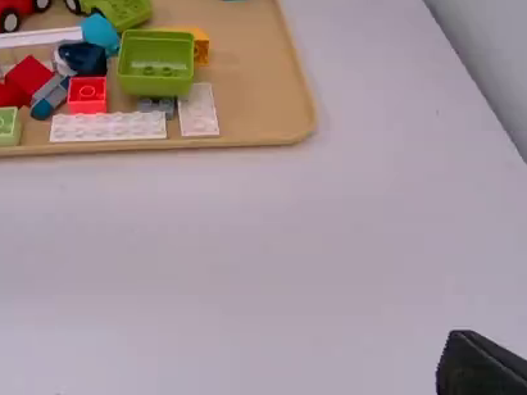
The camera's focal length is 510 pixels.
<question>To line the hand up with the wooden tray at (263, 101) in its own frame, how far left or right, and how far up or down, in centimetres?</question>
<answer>right by 5.6 centimetres / down by 6.8 centimetres</answer>
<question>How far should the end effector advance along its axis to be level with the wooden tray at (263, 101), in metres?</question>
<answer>around 0.380 metres</answer>
